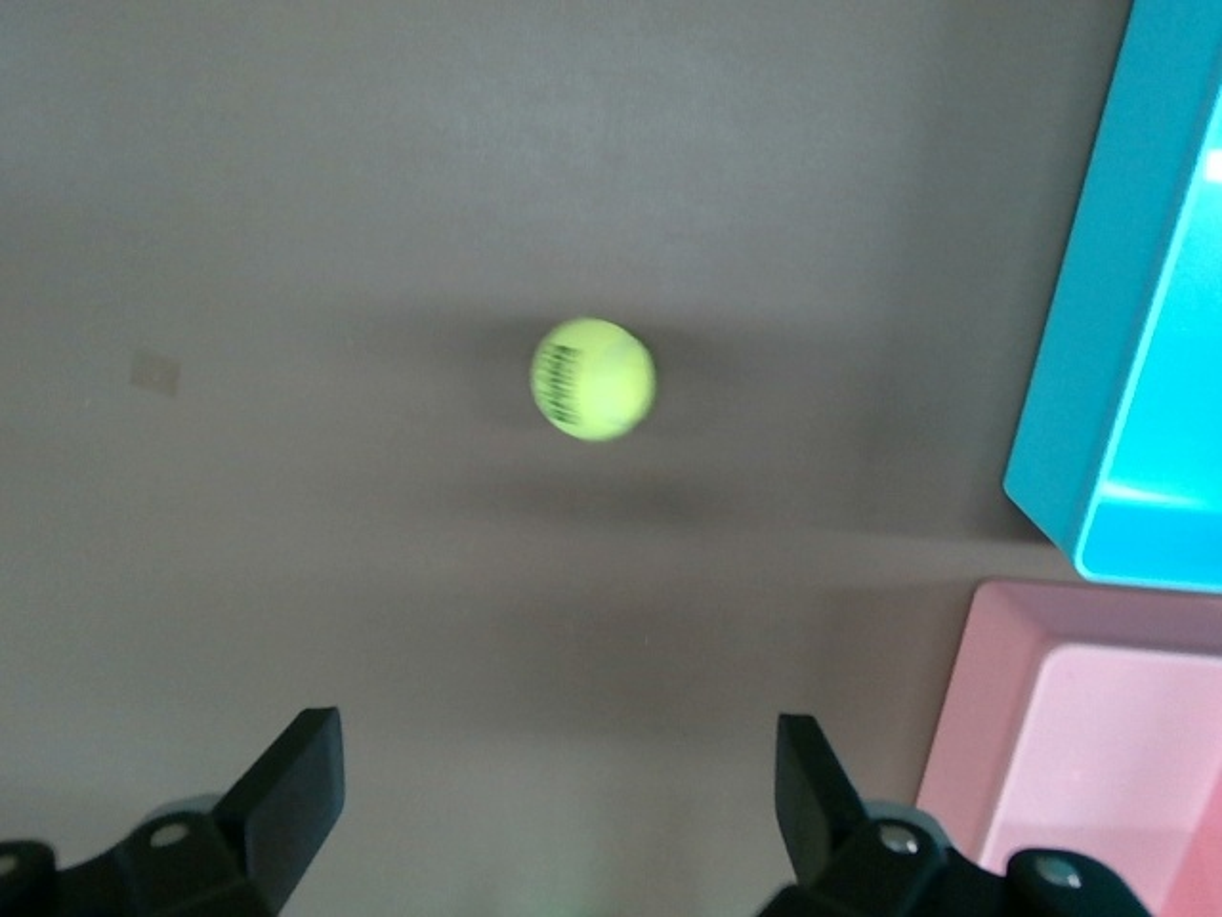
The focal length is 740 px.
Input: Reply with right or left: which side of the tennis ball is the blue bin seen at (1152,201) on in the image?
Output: right
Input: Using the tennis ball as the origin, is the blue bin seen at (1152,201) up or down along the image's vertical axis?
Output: up
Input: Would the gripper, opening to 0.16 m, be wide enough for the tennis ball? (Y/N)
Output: Y
